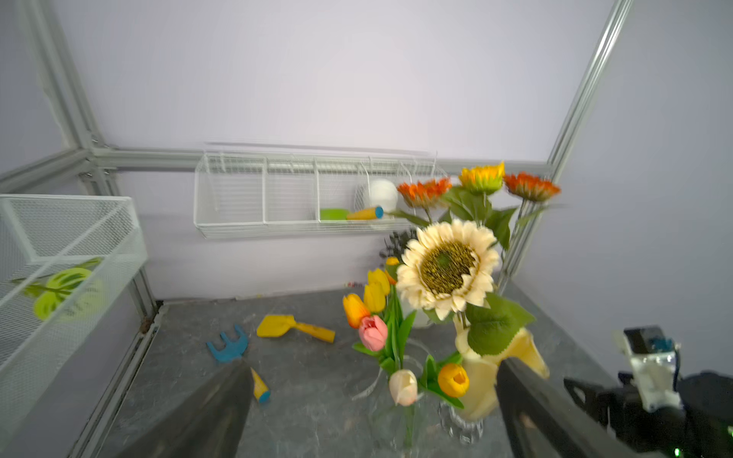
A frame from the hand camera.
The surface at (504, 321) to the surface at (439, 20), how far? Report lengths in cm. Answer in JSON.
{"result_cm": 61.4}
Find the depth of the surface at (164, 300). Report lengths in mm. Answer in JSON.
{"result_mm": 702}
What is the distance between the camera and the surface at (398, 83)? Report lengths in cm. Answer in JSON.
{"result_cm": 61.6}
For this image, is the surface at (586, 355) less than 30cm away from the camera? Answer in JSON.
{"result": false}
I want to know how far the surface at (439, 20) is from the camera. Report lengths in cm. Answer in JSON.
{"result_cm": 57.8}
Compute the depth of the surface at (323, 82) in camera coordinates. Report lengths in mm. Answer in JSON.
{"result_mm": 569}
